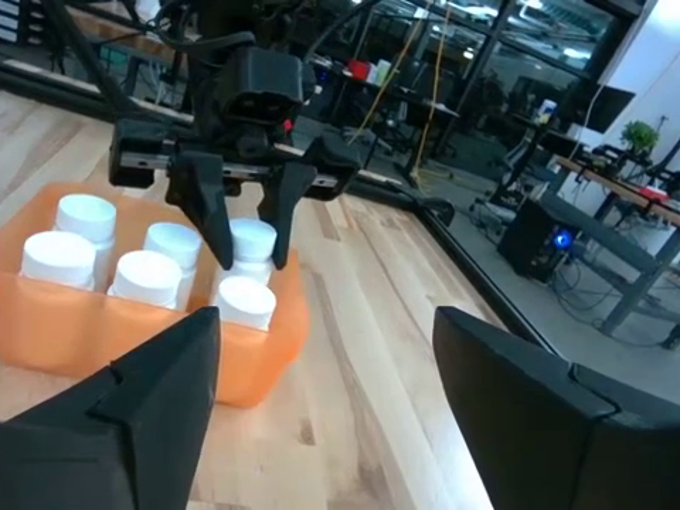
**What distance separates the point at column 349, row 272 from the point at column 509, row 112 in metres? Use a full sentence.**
Measured in 3D, the distance from the point at column 349, row 272 to the point at column 509, row 112 is 4.044 metres.

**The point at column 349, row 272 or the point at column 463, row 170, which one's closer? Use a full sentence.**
Looking at the point at column 463, row 170 and the point at column 349, row 272, what sits nearer the lens is the point at column 349, row 272.

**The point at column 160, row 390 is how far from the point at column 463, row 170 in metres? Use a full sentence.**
distance from the point at column 463, row 170 to the point at column 160, row 390 is roughly 4.403 metres

